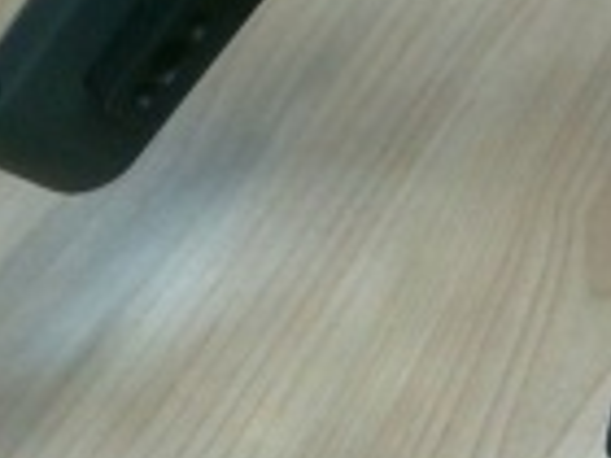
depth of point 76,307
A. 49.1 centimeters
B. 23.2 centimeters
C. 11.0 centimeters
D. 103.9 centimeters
B.
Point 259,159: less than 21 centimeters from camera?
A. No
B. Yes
A.
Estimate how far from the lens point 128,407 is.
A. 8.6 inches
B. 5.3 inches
A.
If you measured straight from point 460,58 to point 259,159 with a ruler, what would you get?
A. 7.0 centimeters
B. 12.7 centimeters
A.
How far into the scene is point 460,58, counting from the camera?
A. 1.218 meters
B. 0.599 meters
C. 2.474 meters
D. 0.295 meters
D.
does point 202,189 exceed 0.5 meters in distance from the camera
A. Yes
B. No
B.
